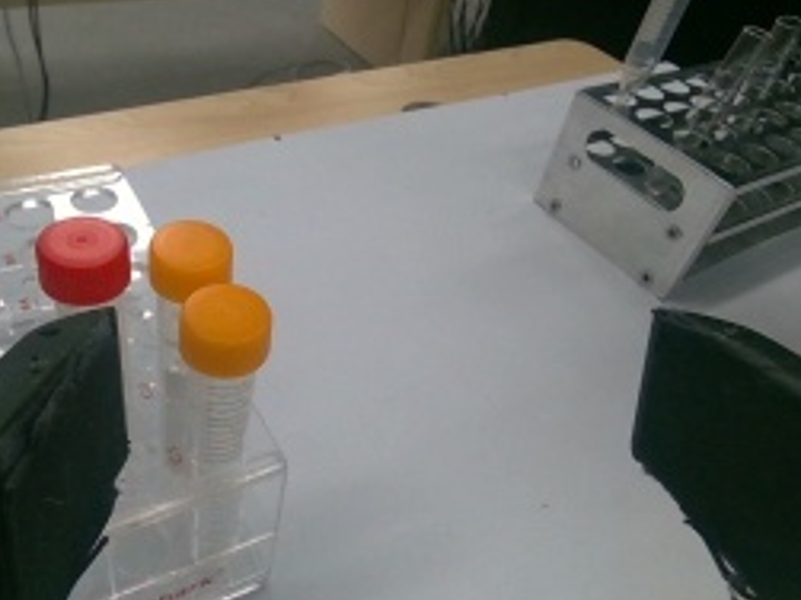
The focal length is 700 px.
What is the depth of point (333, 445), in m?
0.283
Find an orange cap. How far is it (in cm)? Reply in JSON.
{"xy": [228, 314], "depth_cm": 15.5}
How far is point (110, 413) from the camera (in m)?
0.091
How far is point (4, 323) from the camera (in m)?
0.216
